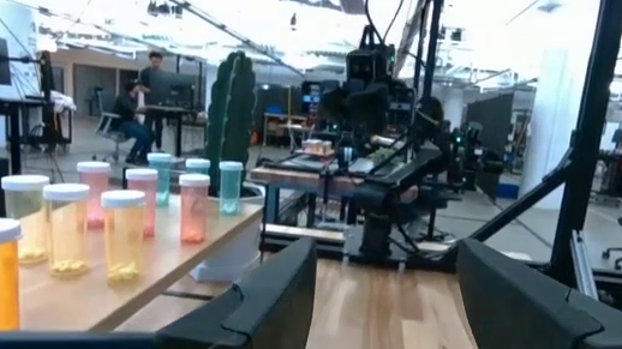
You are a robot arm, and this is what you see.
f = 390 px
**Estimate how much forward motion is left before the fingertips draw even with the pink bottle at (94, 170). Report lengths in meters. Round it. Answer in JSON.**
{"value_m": 0.25}

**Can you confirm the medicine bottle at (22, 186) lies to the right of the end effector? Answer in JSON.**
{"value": false}

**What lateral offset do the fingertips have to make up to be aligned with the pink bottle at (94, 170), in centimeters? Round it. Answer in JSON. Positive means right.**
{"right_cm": -26}

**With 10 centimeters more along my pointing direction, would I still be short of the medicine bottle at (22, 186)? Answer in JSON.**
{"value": true}

